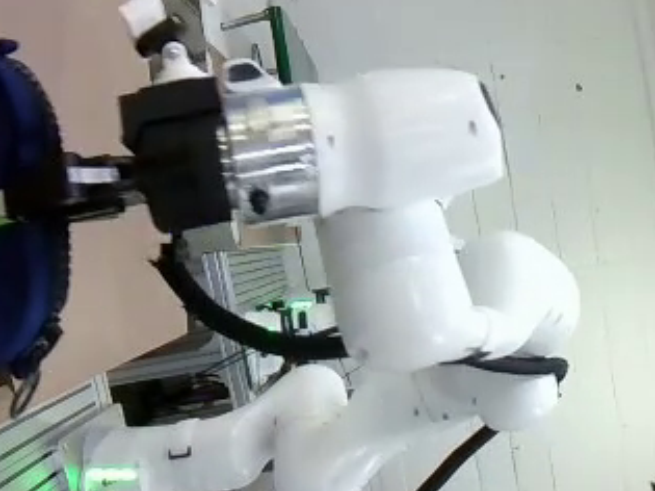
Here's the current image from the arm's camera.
Prompt: Checking: how far is the spot at pixel (x=84, y=144) from my camera right now? No need to be exact.
Response: It's 94 cm away.

Prompt: Which object lies further away from the lens, the spot at pixel (x=173, y=317) or the spot at pixel (x=633, y=283)?
Response: I'd go with the spot at pixel (x=633, y=283).

Prompt: How far does the camera sit from the spot at pixel (x=82, y=315)? No need to be exact.
Response: Estimated at 86 cm.

